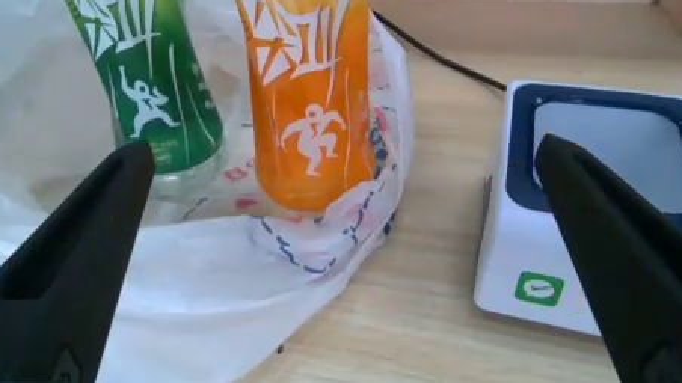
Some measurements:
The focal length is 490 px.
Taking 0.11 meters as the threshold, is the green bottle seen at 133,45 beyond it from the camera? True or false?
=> true
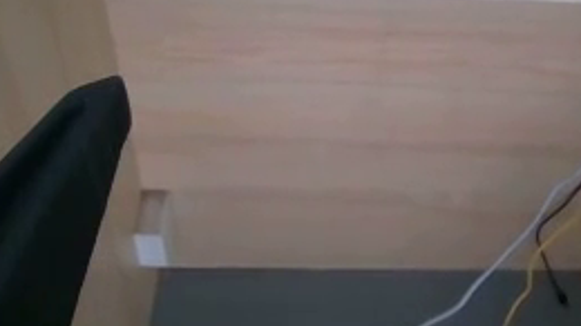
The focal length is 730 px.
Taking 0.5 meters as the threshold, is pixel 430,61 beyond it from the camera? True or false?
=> true
